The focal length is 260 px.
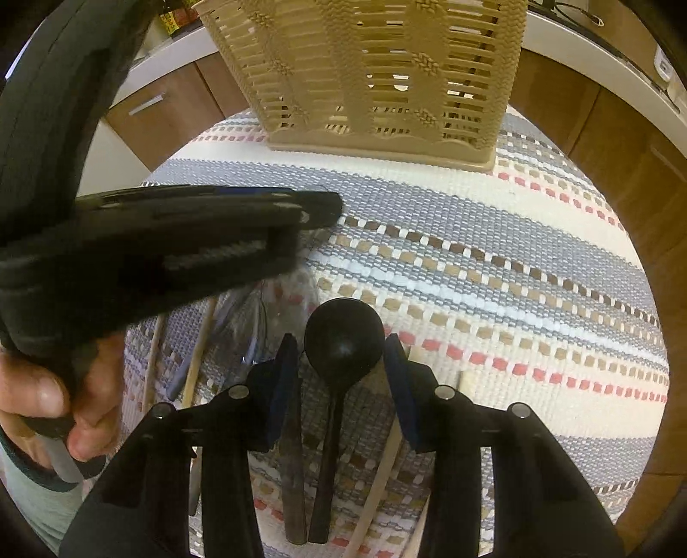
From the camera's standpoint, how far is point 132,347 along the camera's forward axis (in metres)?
0.162

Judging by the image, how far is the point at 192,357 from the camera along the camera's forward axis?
14.8 cm

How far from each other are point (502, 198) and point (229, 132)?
0.263 meters

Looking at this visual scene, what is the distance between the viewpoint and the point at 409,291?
139 mm

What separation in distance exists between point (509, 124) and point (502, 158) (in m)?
0.053

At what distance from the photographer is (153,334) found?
162mm

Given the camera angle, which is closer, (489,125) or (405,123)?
(489,125)

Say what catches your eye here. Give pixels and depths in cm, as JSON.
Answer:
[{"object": "dark flat utensil", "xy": [292, 485], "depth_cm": 11.0}, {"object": "black spoon", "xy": [344, 335], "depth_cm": 11.9}]

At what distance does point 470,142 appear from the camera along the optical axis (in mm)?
141

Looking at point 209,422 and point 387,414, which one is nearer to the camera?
point 209,422

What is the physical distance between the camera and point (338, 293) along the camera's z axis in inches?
5.74

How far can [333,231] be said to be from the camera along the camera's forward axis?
161 millimetres

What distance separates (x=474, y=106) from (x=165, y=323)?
0.251m

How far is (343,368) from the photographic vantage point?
114 mm

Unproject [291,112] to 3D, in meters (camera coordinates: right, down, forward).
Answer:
(-0.036, -0.120, 0.160)

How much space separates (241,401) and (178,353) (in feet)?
0.376

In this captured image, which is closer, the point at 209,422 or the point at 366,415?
the point at 209,422

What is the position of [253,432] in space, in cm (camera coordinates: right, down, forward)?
(-2.6, 4.4, 6.4)
